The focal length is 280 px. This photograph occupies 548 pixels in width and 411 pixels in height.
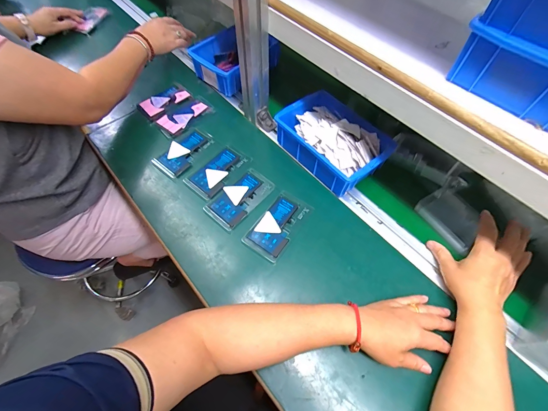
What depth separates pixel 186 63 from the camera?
751mm

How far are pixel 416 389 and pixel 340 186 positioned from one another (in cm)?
31.9

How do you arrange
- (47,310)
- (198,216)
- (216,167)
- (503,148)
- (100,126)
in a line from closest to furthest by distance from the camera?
(503,148) → (198,216) → (216,167) → (100,126) → (47,310)

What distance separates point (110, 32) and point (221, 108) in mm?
560

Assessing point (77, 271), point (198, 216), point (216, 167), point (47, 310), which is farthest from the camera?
point (47, 310)

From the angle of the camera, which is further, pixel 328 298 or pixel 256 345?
pixel 328 298

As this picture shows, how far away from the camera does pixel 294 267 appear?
0.453 meters

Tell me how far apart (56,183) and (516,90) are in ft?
2.386

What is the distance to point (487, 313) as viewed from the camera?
1.213 ft

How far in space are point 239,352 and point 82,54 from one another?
930 millimetres

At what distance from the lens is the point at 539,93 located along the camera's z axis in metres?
0.287

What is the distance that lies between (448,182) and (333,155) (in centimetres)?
20.6

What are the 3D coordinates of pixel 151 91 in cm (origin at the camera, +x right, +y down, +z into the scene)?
(-30.4, -28.1, 69.6)

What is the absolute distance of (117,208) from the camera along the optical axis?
0.669 m

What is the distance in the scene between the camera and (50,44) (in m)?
0.773

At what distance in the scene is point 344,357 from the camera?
389mm

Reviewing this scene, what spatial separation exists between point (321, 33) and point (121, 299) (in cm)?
105.1

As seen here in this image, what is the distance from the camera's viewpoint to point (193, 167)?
1.825 feet

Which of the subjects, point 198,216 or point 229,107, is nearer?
point 198,216

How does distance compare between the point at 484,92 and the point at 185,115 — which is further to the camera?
the point at 185,115

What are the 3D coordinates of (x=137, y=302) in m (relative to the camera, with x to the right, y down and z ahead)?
(-0.545, 0.388, 1.079)

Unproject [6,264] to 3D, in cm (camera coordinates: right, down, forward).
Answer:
(-112.4, 24.9, 112.1)

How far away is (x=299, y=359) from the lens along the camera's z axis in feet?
1.266
